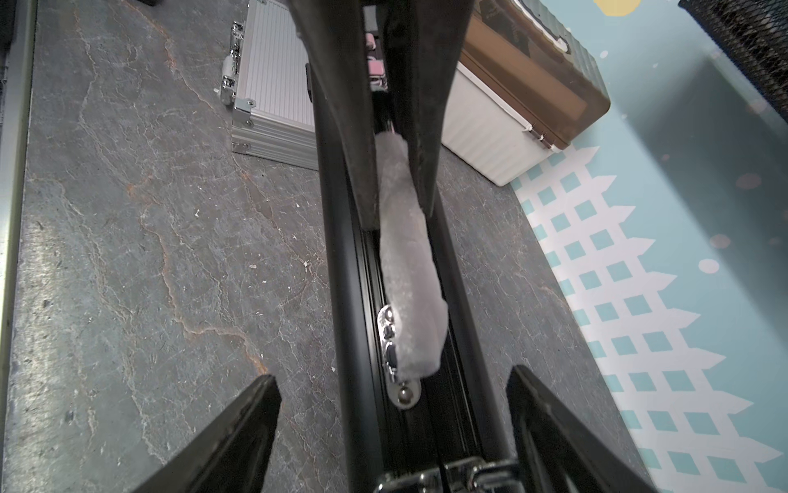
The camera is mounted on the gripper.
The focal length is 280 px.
- side-to-side offset of the silver case near (272,107) from fingertips
A rough figure will do. Use a full sentence.
- In the left-right direction, the silver case near (272,107) is displaced from the claw by 131 millimetres left.
- find the forward offset of the silver case near (272,107) from the fingertips along the gripper's pointing direction
A rough figure will do. Use a full sentence.
- The forward distance from the fingertips along the gripper's axis to the silver case near (272,107) is 269 millimetres.
- vertical gripper-frame offset to the silver case near (272,107)? A rough figure will do. Use a full sentence.
- Seen from the wrist camera, the silver case near (272,107) sits off the gripper axis vertically, at 74 millimetres up.
